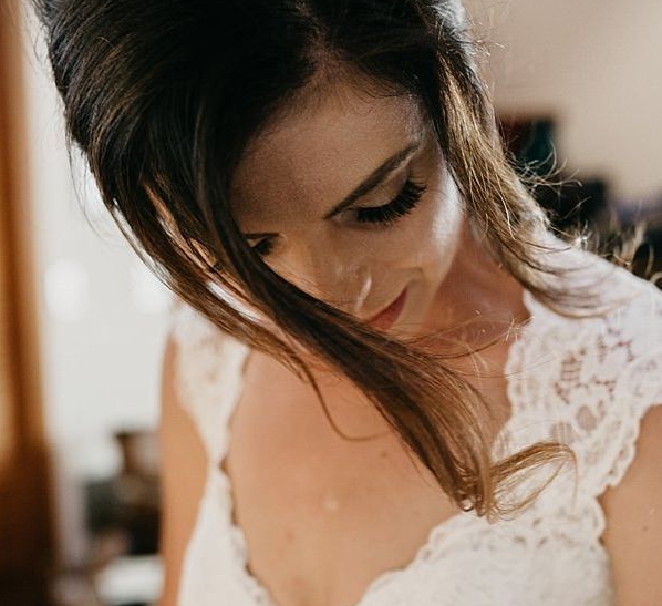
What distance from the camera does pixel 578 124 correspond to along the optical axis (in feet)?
6.08

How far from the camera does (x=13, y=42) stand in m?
2.49

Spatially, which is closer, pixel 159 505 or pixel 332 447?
pixel 332 447

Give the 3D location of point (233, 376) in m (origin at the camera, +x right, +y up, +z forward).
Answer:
(-0.10, -0.08, 0.93)

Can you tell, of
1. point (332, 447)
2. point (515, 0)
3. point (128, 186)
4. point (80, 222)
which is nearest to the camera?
point (128, 186)

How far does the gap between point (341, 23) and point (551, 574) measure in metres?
0.43

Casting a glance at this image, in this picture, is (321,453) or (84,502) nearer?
(321,453)

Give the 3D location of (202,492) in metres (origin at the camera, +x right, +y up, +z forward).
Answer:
(-0.13, -0.19, 0.92)

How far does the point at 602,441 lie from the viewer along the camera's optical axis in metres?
0.65

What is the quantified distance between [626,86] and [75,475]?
189cm

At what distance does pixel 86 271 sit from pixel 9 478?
2.10 feet

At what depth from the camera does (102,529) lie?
265cm

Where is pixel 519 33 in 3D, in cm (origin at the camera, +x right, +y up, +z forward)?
(37, 53, 178)

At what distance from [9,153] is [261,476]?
2.00 m

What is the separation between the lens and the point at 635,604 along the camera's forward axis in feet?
2.05

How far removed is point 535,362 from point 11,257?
7.27 ft

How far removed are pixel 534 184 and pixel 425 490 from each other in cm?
27

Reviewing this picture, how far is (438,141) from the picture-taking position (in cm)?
62

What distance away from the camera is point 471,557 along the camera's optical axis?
71cm

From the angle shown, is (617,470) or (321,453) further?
(321,453)

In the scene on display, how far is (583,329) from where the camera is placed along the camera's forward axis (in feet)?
2.30

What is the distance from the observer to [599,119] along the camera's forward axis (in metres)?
1.88

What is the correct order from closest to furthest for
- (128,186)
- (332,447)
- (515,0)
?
(128,186), (332,447), (515,0)
